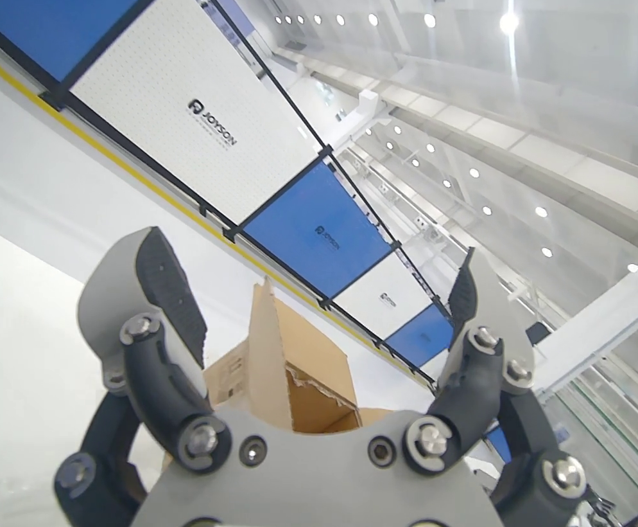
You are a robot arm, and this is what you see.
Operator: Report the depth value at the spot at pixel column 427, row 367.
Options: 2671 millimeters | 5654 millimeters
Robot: 5654 millimeters
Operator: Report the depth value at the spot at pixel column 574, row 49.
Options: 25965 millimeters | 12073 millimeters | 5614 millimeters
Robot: 5614 millimeters
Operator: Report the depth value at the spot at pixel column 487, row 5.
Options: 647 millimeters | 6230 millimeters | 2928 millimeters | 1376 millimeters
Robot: 6230 millimeters
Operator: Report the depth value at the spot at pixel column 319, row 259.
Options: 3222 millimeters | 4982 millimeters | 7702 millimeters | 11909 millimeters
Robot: 3222 millimeters
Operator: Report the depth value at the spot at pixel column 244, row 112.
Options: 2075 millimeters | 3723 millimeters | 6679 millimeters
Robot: 2075 millimeters
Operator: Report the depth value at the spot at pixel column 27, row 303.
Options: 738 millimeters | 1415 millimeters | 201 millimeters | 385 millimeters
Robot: 385 millimeters
